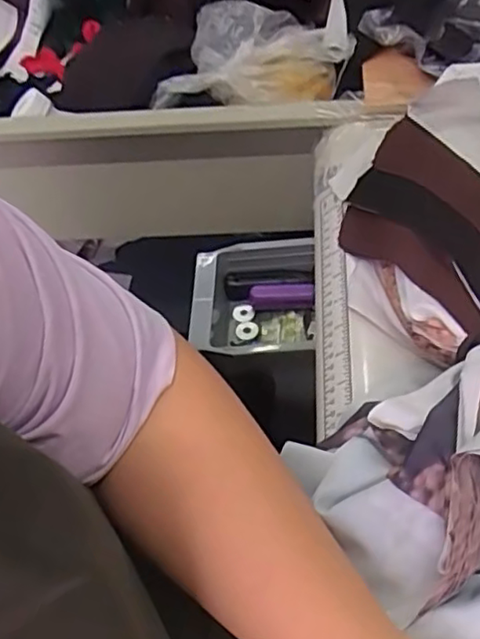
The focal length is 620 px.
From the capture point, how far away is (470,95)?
468 millimetres

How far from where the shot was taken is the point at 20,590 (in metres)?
0.199

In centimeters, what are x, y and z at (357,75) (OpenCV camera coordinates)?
(11.1, -21.3, 61.3)

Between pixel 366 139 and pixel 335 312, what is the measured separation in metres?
0.192

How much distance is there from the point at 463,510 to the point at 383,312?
187 millimetres

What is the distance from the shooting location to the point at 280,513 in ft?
0.981

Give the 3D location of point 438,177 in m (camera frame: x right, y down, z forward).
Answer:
(0.135, -0.090, 0.433)

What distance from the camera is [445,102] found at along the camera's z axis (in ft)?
1.591

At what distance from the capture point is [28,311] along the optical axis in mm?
269

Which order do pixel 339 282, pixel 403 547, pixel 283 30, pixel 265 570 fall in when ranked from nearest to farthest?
pixel 265 570
pixel 403 547
pixel 339 282
pixel 283 30

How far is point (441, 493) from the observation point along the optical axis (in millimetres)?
318

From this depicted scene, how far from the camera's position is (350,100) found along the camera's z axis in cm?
59.9

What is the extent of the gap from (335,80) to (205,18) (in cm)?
12.9

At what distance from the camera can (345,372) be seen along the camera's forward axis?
438 mm

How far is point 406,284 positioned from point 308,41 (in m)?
0.328

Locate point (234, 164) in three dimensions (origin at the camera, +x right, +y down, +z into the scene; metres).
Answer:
(-0.001, -0.147, 0.677)

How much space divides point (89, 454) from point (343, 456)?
14.9 cm

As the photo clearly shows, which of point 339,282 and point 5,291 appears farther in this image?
point 339,282

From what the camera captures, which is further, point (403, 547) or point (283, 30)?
point (283, 30)

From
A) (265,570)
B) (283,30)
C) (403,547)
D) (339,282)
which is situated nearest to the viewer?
(265,570)

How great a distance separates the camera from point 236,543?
29.2 cm

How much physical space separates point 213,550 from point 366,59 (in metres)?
0.497

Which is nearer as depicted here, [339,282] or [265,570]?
[265,570]
